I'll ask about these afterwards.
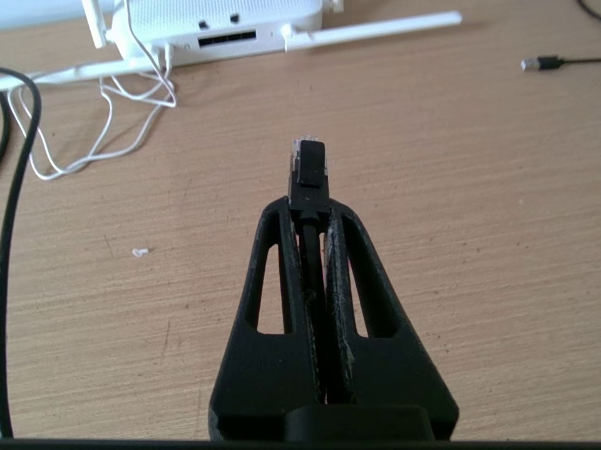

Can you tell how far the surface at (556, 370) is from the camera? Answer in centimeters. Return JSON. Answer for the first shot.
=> {"value_cm": 24.4}
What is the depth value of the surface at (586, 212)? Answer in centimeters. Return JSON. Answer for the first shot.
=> {"value_cm": 30.1}
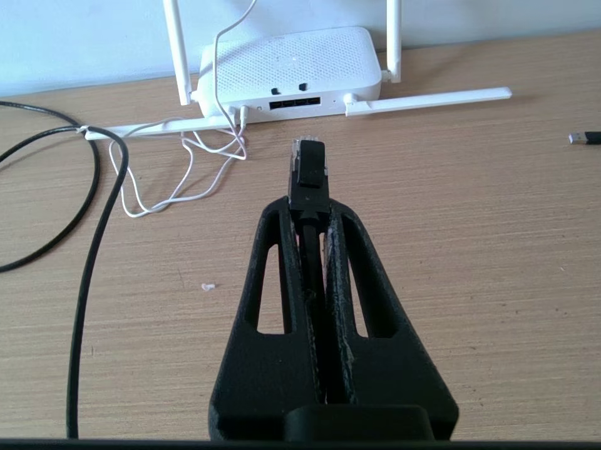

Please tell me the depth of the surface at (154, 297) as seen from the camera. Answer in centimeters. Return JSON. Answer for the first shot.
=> {"value_cm": 26.6}
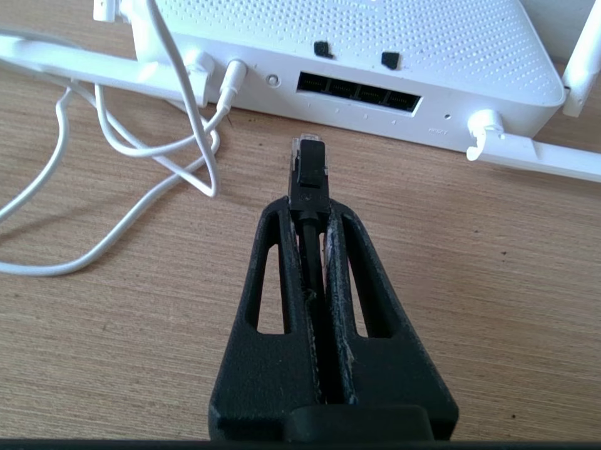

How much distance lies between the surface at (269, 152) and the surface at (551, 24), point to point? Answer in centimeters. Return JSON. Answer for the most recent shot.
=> {"value_cm": 21.3}
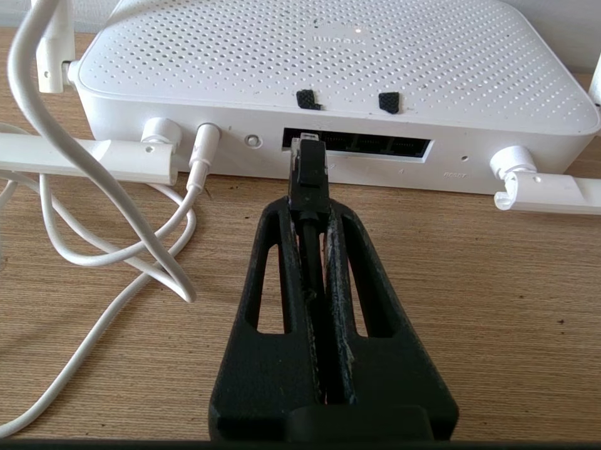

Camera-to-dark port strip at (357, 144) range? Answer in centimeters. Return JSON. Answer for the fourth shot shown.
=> {"value_cm": 16.8}
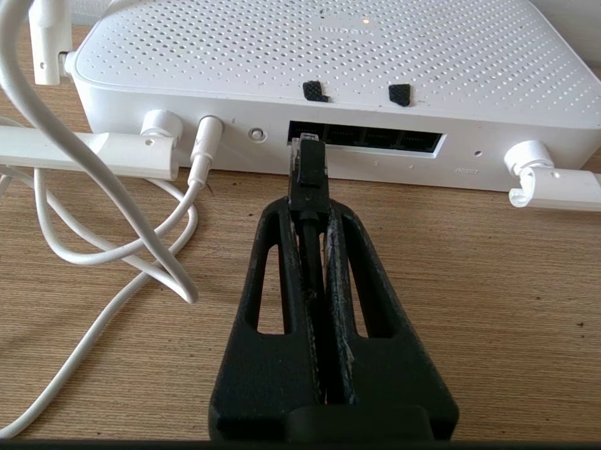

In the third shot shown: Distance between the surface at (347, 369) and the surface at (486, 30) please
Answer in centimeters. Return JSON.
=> {"value_cm": 21.3}
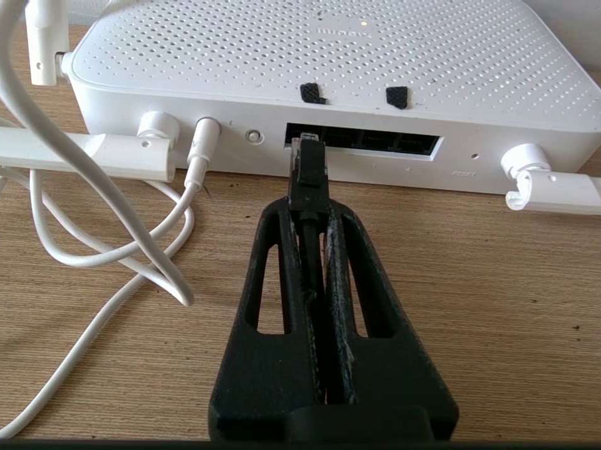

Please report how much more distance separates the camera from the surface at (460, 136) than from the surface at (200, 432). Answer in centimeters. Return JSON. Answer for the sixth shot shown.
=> {"value_cm": 4.5}
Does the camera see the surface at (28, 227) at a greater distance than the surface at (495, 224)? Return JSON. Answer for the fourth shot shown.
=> {"value": false}
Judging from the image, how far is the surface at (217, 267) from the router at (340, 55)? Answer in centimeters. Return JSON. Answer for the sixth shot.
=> {"value_cm": 9.7}
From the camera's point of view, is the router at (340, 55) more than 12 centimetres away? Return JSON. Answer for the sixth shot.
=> {"value": true}
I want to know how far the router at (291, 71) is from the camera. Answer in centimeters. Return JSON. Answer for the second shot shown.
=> {"value_cm": 44.1}
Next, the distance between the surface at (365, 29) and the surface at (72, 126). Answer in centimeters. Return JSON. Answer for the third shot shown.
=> {"value_cm": 14.6}
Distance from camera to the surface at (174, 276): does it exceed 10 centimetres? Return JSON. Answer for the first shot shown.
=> {"value": true}
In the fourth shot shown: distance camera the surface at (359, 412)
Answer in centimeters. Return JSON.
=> {"value_cm": 6.1}
